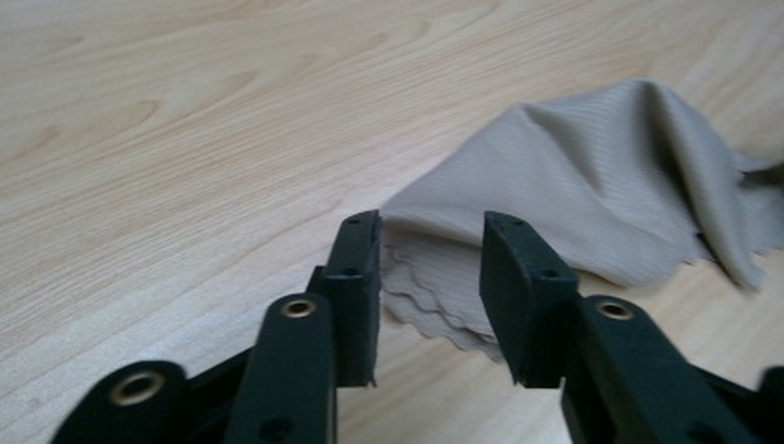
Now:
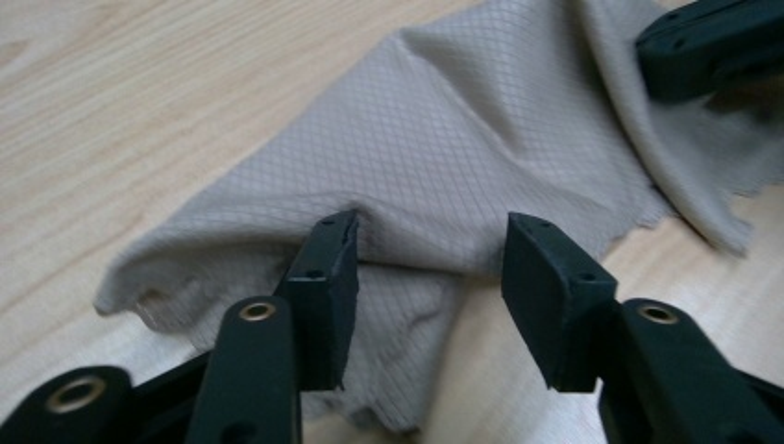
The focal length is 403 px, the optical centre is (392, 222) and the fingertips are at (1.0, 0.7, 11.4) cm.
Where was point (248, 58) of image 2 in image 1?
[407, 106]
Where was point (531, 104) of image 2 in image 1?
[615, 167]
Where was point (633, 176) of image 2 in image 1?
[685, 226]
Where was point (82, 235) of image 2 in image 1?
[303, 207]
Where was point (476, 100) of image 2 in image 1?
[575, 159]
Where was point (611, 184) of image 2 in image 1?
[668, 227]
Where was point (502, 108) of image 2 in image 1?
[593, 166]
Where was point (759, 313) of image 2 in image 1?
[766, 335]
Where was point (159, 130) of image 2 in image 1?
[349, 145]
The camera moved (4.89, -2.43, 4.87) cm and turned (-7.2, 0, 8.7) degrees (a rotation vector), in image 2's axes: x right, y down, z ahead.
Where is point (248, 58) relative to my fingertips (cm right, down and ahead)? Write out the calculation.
In image 1: (407, 106)
Lens distortion: small
With the camera's turn undone = (407, 106) rotated by (7.2, 0, -8.7) degrees = (385, 48)
Parallax in x = 385 - 248 = 137 px
Pixels from centre = 385 - 392 = -7 px
Depth = (focal length * move right - pixels from centre * move ahead) / parallax = (403 * 4.89 - (-7) * 4.87) / 137 = (1970.67 - (-34.09)) / 137 = 2004.76 / 137 = 14.6 cm
Right of the camera = (x - centre x) * depth / focal length = (248 - 392) * 14.6 / 403 = -5.2 cm
Down from the camera = (y - centre y) * depth / focal length = (58 - 222) * 14.6 / 403 = -5.9 cm
From the fingertips = (right, down, depth) - fingertips = (-5.2, -5.9, 14.6) - (1.0, 0.7, 11.4) = (-6.2, -6.6, 3.2) cm
Between the fingers? no
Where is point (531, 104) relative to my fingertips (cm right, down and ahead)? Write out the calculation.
In image 1: (615, 167)
Lens distortion: small
With the camera's turn undone = (615, 167) rotated by (7.2, 0, -8.7) degrees = (607, 80)
Parallax in x = 607 - 531 = 76 px
Pixels from centre = 607 - 392 = 215 px
Depth = (focal length * move right - pixels from centre * move ahead) / parallax = (403 * 4.89 - 215 * 4.87) / 76 = (1970.67 - 1047.05) / 76 = 923.62 / 76 = 12.2 cm
Right of the camera = (x - centre x) * depth / focal length = (531 - 392) * 12.2 / 403 = 4.2 cm
Down from the camera = (y - centre y) * depth / focal length = (104 - 222) * 12.2 / 403 = -3.6 cm
From the fingertips = (right, down, depth) - fingertips = (4.2, -3.6, 12.2) - (1.0, 0.7, 11.4) = (3.2, -4.3, 0.8) cm
Between the fingers? no
